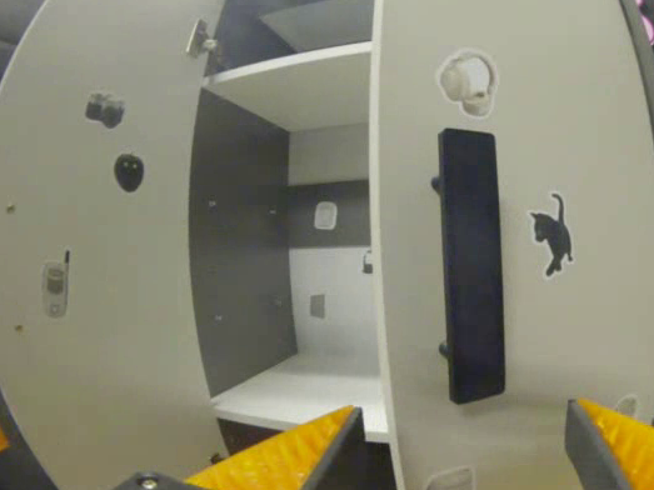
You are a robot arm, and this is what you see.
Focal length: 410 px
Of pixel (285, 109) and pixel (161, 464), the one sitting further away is pixel (285, 109).
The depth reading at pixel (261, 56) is 59.3 cm.
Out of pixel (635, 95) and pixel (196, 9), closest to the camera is pixel (635, 95).
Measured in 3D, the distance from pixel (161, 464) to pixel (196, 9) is 59.4 cm.
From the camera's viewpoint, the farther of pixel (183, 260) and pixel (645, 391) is pixel (183, 260).
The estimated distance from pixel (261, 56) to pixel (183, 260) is 38.7 cm.
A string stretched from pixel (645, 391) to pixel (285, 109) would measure 62.9 cm.
